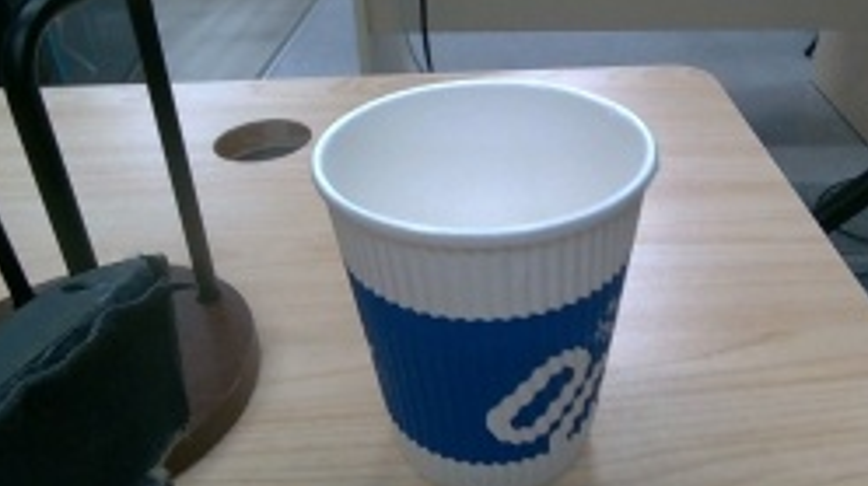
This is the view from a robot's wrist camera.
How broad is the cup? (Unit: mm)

66

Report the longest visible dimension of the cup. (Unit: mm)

106

